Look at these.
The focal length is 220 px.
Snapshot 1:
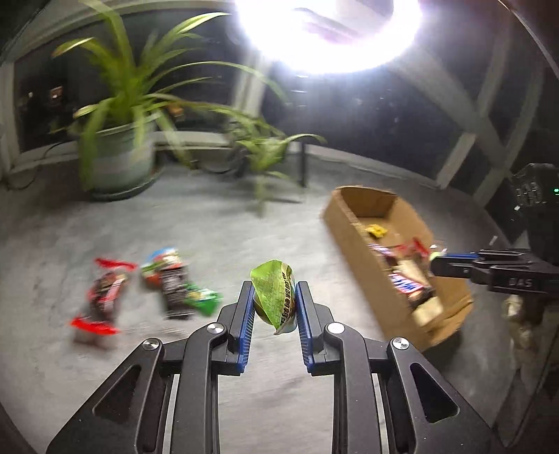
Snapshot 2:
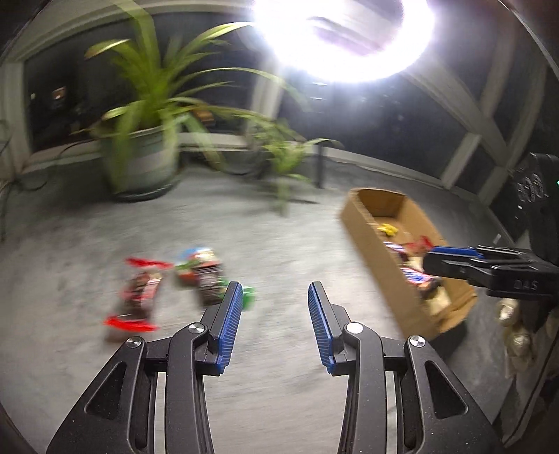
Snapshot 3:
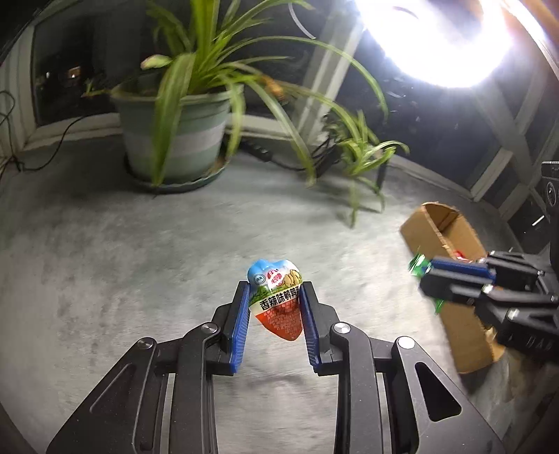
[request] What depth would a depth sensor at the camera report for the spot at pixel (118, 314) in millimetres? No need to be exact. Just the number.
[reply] 133
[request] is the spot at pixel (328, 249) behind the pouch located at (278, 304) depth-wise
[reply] Yes
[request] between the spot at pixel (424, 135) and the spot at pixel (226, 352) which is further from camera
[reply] spot at pixel (424, 135)
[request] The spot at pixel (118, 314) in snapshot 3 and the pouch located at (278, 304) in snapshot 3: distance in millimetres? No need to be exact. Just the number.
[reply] 135
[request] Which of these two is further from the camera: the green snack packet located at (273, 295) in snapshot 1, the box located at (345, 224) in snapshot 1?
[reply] box
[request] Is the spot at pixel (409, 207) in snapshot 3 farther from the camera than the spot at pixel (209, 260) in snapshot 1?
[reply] Yes
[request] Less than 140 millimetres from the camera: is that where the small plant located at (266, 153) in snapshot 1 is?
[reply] No
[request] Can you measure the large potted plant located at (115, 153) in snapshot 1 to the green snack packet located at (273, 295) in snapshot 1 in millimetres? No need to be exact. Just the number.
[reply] 275
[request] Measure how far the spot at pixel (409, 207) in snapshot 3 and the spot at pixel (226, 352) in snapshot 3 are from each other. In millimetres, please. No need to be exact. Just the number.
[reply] 428
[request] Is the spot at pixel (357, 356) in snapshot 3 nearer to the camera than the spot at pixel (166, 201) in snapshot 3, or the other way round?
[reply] spot at pixel (357, 356) in snapshot 3
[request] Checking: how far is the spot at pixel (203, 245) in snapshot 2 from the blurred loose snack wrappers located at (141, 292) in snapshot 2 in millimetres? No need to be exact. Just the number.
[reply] 106
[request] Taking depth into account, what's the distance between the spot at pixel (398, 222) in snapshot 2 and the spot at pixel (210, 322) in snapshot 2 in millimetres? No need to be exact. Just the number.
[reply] 444
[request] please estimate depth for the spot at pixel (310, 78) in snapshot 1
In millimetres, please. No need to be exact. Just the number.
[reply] 395
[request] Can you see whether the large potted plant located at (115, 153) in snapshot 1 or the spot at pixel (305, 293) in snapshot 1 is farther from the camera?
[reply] large potted plant located at (115, 153) in snapshot 1
